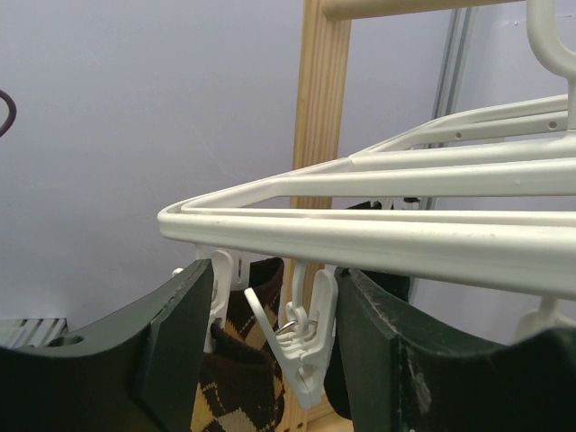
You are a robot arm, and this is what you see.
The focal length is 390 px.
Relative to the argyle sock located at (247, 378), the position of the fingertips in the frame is higher.
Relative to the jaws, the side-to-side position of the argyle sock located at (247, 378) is 1.2 centimetres to the left.
